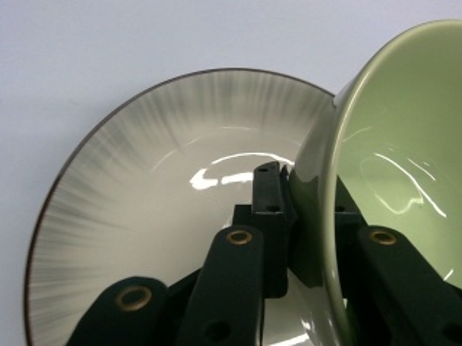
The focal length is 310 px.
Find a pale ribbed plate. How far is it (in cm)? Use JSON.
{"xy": [153, 180], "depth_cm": 14.8}
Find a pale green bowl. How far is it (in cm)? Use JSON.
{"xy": [441, 142], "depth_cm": 16.4}
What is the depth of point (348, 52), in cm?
22.5
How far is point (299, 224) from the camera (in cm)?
8.7
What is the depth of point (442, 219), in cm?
16.8
